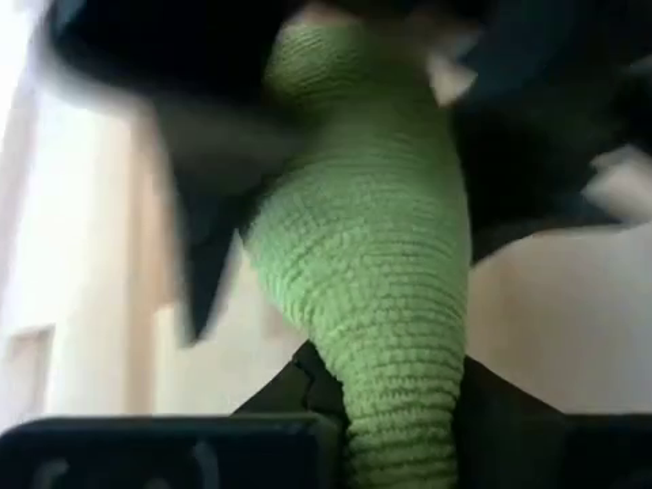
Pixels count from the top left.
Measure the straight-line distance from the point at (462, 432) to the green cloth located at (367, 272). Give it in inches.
Just about 1.1 in.
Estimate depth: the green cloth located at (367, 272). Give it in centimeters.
It's about 7.2 cm away.
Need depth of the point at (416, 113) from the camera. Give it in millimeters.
It's 82 mm away.
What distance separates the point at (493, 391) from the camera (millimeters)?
The depth is 64 mm.
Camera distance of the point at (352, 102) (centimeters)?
8.0 cm, roughly.
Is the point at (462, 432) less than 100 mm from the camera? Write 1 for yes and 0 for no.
1
